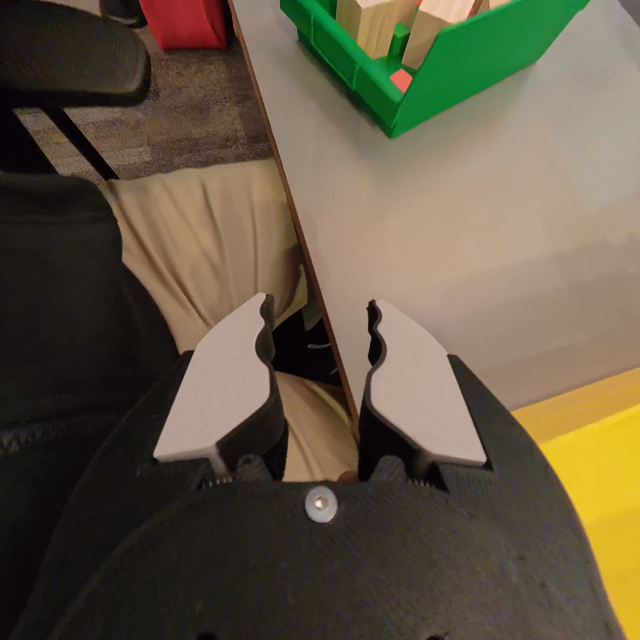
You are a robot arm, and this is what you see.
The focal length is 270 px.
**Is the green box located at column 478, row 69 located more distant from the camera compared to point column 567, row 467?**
yes

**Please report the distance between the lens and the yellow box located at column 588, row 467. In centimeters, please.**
Depth: 23 centimeters.

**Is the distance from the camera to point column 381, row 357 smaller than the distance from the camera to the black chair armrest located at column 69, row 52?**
yes

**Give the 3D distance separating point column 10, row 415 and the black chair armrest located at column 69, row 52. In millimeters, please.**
Just about 265 millimeters.

